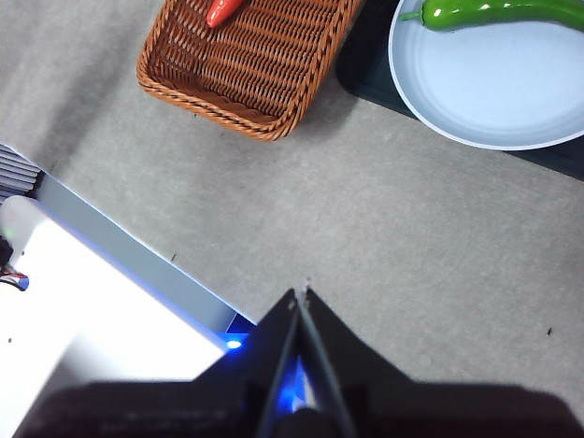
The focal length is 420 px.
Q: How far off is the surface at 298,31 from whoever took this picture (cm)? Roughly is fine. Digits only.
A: 42
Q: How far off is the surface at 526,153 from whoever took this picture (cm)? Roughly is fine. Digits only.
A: 33
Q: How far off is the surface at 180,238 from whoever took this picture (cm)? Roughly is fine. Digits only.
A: 44
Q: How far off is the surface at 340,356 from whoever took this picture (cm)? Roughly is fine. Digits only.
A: 9
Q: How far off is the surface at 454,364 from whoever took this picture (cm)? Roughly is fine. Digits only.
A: 33
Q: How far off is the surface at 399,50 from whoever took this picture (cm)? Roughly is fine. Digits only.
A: 36
